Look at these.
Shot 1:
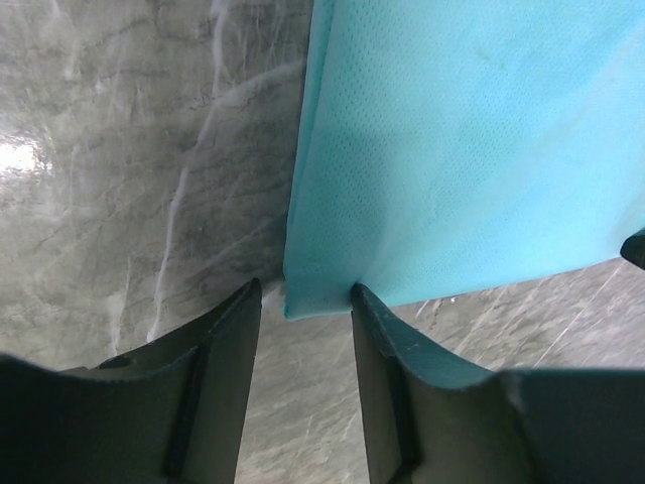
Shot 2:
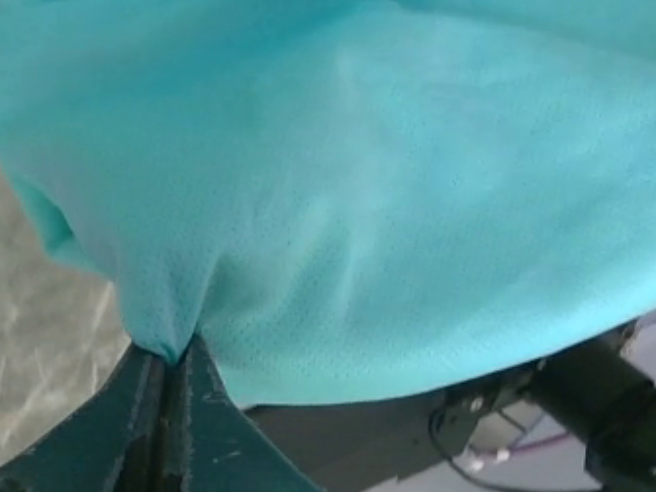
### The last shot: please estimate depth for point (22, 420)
301 millimetres.

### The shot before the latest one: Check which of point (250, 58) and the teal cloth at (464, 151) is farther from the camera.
The teal cloth at (464, 151).

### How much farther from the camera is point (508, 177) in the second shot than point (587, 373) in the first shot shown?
151 millimetres.

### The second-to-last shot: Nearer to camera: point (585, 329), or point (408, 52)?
Point (408, 52).

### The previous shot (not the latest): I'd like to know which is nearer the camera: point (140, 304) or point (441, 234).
Point (140, 304).

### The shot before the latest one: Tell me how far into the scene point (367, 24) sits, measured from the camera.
108 millimetres.

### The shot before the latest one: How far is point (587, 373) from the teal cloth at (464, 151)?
122 millimetres.

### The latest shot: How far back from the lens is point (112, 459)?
82 millimetres.

